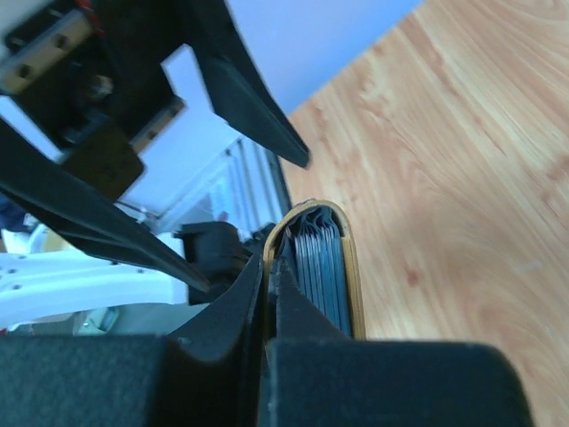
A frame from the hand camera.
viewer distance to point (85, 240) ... 20 centimeters.
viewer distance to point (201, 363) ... 4 centimeters.
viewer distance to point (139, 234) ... 19 centimeters.
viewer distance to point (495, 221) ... 38 centimeters.
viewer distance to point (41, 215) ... 18 centimeters.
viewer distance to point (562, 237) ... 34 centimeters.
